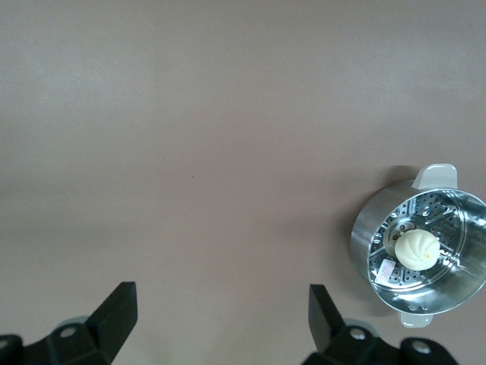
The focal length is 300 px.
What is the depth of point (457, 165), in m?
0.561
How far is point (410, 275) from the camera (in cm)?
60.2
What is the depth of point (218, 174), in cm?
53.6
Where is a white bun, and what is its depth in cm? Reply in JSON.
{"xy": [417, 248], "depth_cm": 54.6}
